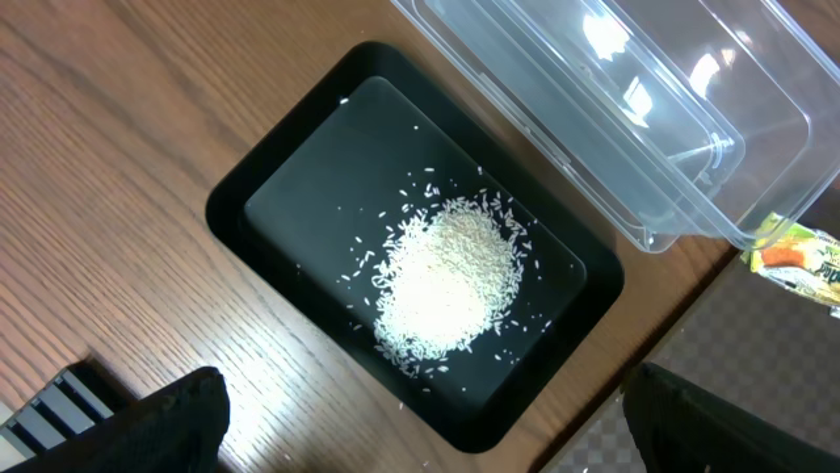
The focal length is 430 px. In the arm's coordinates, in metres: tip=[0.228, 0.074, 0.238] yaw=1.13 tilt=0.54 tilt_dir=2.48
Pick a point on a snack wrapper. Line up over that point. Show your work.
Snack wrapper: at (797, 263)
Where the gripper would land: (380, 299)
Offset right in the picture: about 0.352 m
Offset up in the picture: about 0.032 m
Picture right, in the arm's axes = (cos(yaw), sin(yaw)) = (cos(1.13), sin(1.13)) = (0.427, 0.904)
Picture up, in the arm's axes = (-sin(yaw), cos(yaw)) = (-0.904, 0.427)
Move = offset right * picture right + offset up * picture up = 0.352 * (0.427, 0.904) + 0.032 * (-0.904, 0.427) = (0.121, 0.332) m
Goal = tip + move = (0.228, 0.074) + (0.121, 0.332) = (0.349, 0.406) m
Distance to move = sqrt(0.121^2 + 0.332^2) = 0.353 m
Lined up before the move (within 0.02 m)? 0.353 >= 0.02, so no
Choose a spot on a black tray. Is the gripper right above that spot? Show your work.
Black tray: at (374, 129)
Where the gripper would land: (380, 299)
Offset right in the picture: about -0.008 m
Offset up in the picture: about 0.138 m
Picture right, in the arm's axes = (cos(yaw), sin(yaw)) = (cos(1.13), sin(1.13)) = (0.427, 0.904)
Picture up, in the arm's axes = (-sin(yaw), cos(yaw)) = (-0.904, 0.427)
Move = offset right * picture right + offset up * picture up = -0.008 * (0.427, 0.904) + 0.138 * (-0.904, 0.427) = (-0.128, 0.052) m
Goal = tip + move = (0.228, 0.074) + (-0.128, 0.052) = (0.100, 0.126) m
Distance to move = sqrt((-0.128)^2 + 0.052^2) = 0.138 m
Lined up (within 0.02 m)? 0.138 >= 0.02, so no
